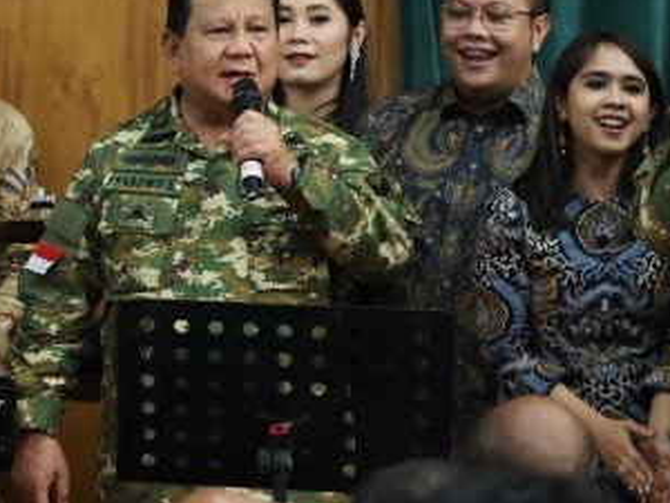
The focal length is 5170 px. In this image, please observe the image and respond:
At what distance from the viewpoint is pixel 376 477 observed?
676 centimetres

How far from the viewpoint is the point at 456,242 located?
437 inches

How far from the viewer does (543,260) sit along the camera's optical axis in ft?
35.0

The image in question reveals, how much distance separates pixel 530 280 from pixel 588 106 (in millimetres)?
419

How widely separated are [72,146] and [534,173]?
97.8 inches

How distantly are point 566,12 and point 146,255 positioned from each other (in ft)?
9.03

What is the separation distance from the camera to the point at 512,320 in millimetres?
10647

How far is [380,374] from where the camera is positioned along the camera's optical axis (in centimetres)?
929

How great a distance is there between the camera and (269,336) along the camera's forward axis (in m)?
9.29

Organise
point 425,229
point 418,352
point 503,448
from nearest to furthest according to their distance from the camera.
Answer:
point 503,448 < point 418,352 < point 425,229

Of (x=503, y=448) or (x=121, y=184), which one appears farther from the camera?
(x=121, y=184)

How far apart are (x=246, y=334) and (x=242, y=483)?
276 mm

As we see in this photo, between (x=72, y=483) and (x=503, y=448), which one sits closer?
(x=503, y=448)

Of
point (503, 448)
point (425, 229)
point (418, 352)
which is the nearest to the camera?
point (503, 448)

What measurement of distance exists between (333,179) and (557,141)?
0.93m

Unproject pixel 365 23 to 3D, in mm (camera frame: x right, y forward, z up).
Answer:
(74, 12702, 559)

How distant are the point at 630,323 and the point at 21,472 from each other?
129cm

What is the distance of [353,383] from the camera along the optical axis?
9.31 m

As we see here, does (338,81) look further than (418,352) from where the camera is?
Yes

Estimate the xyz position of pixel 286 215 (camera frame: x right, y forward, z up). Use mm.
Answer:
(-97, 10423, 72)

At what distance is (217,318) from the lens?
9.32 metres

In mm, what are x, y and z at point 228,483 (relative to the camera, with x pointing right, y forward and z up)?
(-193, 9441, -424)

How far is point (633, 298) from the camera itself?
10649 millimetres
